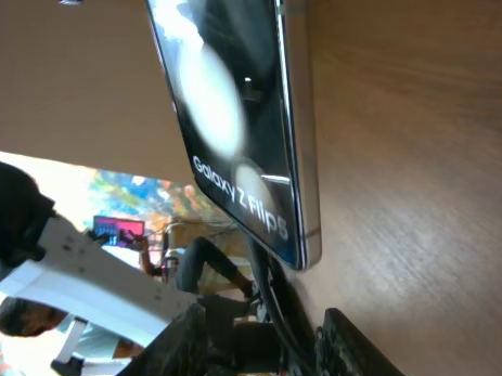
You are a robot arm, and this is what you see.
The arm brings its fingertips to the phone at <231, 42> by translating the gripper 0.7 centimetres to the left, 6.9 centimetres up and 1.3 centimetres forward.
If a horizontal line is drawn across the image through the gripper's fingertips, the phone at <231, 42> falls above it.
